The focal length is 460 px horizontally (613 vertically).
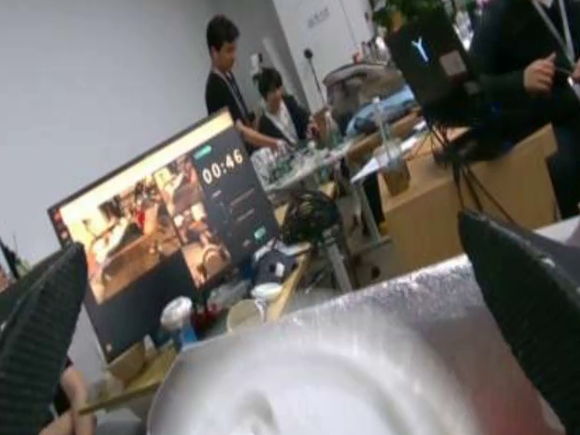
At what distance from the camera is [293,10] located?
5.165 metres

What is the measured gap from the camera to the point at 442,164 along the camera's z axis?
1.595 m

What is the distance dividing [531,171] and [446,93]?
0.285 meters

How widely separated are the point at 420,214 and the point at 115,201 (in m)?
0.949

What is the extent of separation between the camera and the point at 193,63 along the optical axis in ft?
16.199

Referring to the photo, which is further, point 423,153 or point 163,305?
point 423,153

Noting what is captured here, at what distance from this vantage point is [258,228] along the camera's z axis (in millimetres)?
1446

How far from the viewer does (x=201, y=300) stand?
131.8 centimetres

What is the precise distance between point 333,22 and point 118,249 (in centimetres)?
433.5

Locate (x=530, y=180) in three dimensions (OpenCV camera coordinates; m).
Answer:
(0.672, -0.080, 1.371)

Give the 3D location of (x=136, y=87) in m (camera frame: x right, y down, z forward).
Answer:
(-1.387, -0.877, 3.931)

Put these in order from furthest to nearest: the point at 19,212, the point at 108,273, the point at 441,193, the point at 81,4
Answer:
the point at 81,4 > the point at 19,212 > the point at 441,193 > the point at 108,273

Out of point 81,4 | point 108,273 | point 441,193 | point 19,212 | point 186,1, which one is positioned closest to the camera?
point 108,273

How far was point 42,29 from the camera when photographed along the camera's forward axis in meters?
3.136

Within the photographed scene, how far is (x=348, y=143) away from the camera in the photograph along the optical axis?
2433 millimetres

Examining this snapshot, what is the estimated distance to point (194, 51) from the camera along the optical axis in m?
5.033

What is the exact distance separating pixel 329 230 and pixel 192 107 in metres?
3.387

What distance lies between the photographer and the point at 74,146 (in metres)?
3.125

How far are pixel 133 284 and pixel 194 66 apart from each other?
4.026m

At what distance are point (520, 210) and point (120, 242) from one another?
3.781ft

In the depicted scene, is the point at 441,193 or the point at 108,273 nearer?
the point at 108,273

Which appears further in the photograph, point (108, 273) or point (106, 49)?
point (106, 49)

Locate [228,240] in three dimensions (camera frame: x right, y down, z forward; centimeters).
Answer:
(-19.1, 5.5, 138.7)
